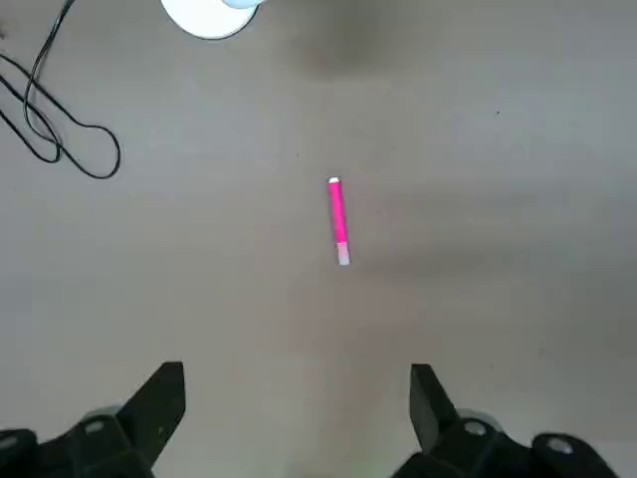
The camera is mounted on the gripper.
The camera sees the point at (472, 37) at a depth of 540 mm.
From the lens, the pink pen @ (338, 220) is about 583 mm away.
Seen from the camera, the point at (517, 133) lies at a depth of 568 mm.
The point at (525, 73) appears at a camera distance of 551 mm.
The image puts the point at (326, 251) at a depth of 600 mm.
The point at (5, 194) appears at a camera distance of 579 mm.
Relative to the camera, the point at (62, 192) sits at a depth of 579 mm.
In camera coordinates, the point at (264, 403) has a depth of 653 mm.
